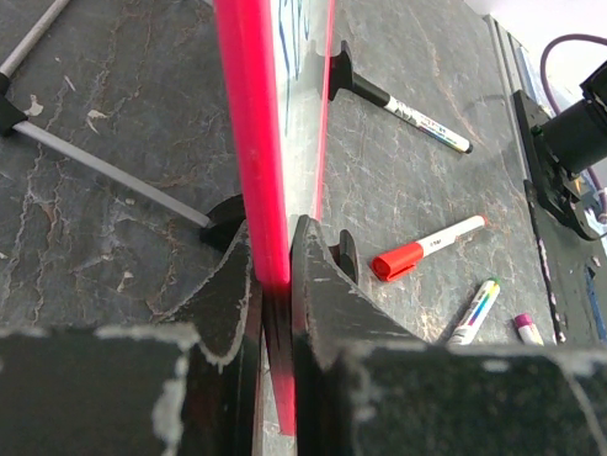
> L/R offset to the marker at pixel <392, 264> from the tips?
right by 0.058 m
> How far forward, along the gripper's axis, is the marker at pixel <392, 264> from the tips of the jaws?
0.056 m
